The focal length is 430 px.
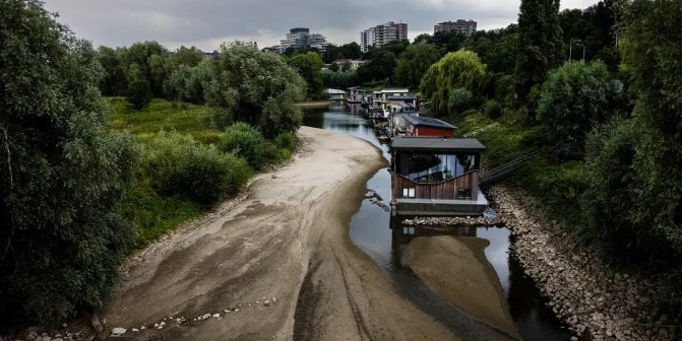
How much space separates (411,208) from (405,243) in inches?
161

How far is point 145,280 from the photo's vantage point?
17.5 m

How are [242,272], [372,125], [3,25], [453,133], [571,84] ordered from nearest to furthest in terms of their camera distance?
[3,25]
[242,272]
[571,84]
[453,133]
[372,125]

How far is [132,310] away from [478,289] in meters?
13.0

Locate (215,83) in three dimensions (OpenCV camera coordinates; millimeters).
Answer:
(-12392, -8622, 42472)

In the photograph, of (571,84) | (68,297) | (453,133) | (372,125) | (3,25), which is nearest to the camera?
(3,25)

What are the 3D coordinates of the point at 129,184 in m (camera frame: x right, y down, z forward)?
(-8.03, 0.52, 16.29)

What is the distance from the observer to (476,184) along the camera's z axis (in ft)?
83.5

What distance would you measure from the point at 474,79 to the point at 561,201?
41235 millimetres

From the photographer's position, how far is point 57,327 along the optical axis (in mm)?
13884

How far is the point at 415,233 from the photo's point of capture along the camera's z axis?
23.2 meters

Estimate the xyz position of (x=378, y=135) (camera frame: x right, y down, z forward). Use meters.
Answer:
(5.44, -5.06, 61.44)

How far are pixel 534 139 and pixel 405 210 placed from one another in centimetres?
1407

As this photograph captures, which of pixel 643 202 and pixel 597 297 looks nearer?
pixel 643 202

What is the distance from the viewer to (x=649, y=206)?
12.2 meters

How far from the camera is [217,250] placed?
20513mm

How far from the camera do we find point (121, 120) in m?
54.6

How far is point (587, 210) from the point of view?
16.1 meters

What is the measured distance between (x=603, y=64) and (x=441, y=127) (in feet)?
56.2

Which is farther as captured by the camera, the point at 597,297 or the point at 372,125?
the point at 372,125

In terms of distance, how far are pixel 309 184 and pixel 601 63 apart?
70.5ft

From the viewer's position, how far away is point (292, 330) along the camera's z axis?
14.1 m

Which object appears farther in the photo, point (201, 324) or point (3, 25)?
point (201, 324)
